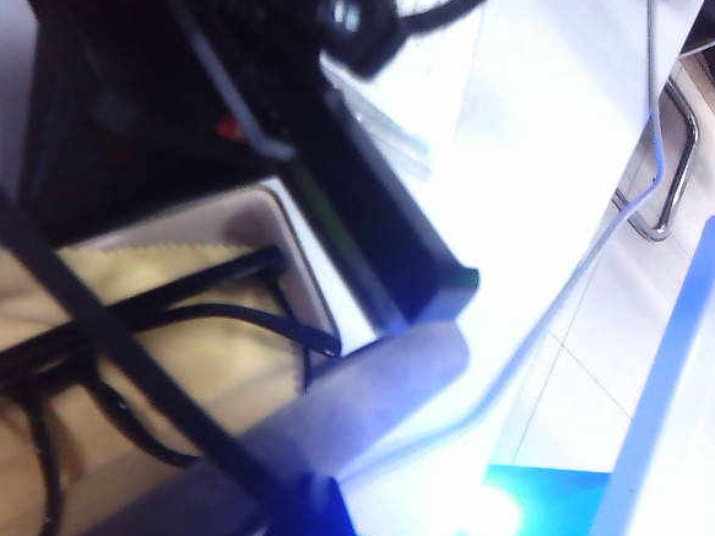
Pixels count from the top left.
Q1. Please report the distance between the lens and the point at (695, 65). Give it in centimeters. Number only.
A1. 179.6

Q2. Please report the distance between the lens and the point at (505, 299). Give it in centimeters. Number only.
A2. 26.0

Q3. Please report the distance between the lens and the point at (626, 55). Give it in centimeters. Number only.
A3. 34.6

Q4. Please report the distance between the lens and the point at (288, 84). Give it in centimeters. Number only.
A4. 10.0

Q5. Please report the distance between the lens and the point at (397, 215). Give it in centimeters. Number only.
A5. 9.5

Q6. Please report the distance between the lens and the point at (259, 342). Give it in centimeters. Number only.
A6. 18.4

